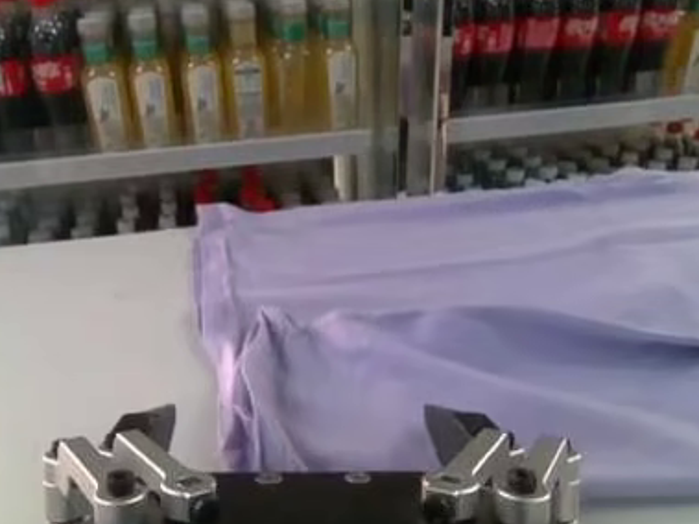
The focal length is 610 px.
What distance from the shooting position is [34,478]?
0.721ft

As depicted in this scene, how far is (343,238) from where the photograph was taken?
41.9cm

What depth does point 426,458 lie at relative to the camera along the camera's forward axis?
262 mm

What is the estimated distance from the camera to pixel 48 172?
0.87m

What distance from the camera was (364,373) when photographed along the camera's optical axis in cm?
28.6

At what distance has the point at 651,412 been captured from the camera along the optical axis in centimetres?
26.8

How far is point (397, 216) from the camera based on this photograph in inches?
17.77

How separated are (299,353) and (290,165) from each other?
0.97 metres

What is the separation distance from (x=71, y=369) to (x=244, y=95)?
72.2 centimetres

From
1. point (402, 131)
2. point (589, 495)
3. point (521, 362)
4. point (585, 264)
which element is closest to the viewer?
point (589, 495)

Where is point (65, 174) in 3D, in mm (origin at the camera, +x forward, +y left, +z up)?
(880, 433, 134)

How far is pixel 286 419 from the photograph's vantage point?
254 millimetres

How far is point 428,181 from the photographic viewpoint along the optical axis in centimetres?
93.0

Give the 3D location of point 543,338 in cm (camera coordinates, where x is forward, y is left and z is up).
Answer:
(31.1, -9.3, -3.7)

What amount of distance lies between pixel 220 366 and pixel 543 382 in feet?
0.48

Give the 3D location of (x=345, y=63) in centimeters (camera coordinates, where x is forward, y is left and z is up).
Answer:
(95.3, 0.8, 30.6)

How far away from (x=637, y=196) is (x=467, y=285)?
20.5 cm

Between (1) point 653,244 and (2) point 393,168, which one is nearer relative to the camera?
(1) point 653,244

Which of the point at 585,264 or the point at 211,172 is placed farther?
the point at 211,172

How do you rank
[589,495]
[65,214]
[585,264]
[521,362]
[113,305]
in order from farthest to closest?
[65,214]
[585,264]
[113,305]
[521,362]
[589,495]

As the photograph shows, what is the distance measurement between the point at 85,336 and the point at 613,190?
0.40 m

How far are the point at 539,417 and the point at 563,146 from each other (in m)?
1.24

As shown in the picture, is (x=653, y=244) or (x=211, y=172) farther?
(x=211, y=172)
